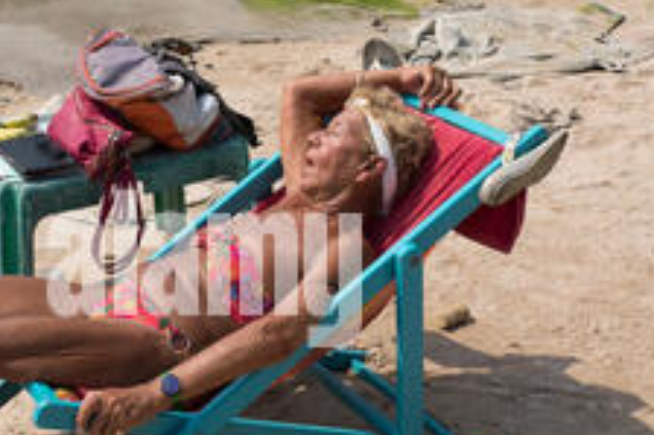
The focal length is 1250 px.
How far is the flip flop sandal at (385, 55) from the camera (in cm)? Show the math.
Endpoints: (360, 57), (404, 57)
True size ≈ 14.0 cm
Apparent size = 404 - 360 = 44 px
Distance = focal length * true size / apparent size = 1250 * 14.0 / 44 = 397.7 cm
